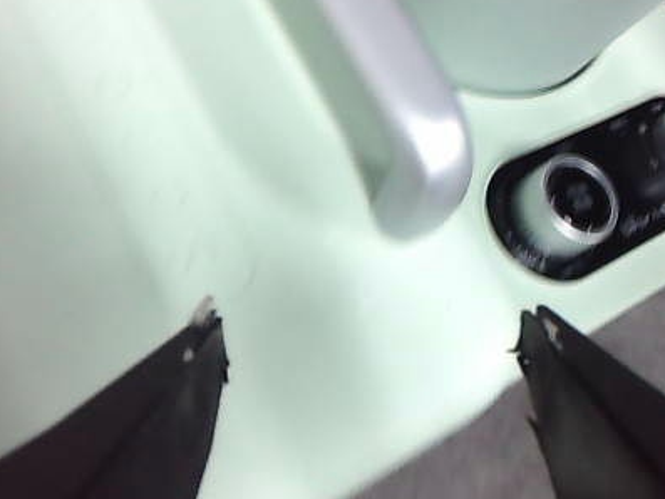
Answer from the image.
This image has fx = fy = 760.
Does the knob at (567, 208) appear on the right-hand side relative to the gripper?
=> yes
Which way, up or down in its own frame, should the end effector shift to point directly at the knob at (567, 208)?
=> down
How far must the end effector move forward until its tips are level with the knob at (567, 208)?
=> roughly 5.2 inches
